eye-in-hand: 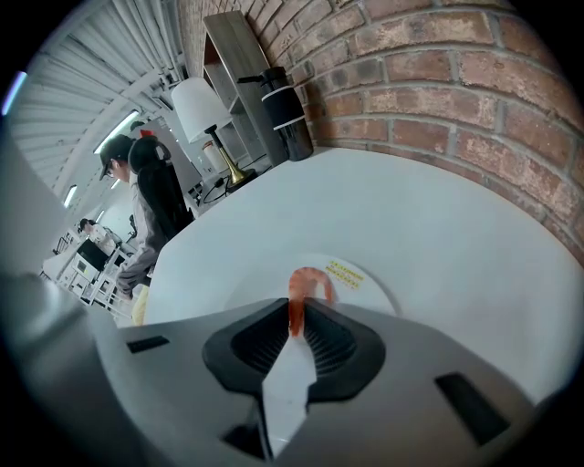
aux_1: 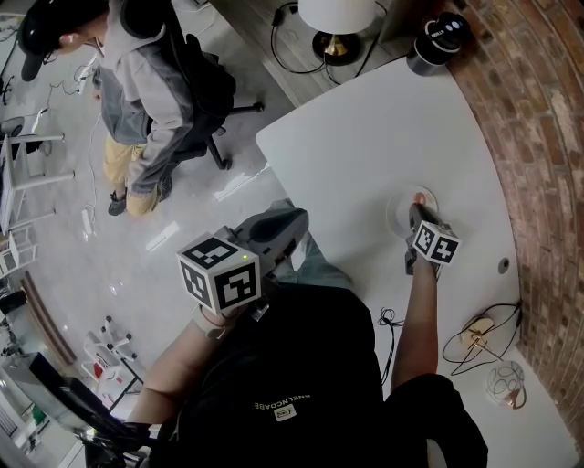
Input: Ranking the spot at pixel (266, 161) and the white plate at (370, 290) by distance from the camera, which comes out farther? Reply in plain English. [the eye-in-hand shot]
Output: Ranking the spot at pixel (266, 161) and the white plate at (370, 290) by depth, the farther comes out as the spot at pixel (266, 161).
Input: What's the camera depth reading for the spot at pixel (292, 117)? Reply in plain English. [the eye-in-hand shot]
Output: Relative to the camera, the spot at pixel (292, 117) sits at a depth of 28.0 cm.
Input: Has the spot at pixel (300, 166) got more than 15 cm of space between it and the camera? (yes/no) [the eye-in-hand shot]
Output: yes
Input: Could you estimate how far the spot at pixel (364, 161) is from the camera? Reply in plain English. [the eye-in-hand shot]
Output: The spot at pixel (364, 161) is at a depth of 25.0 cm.
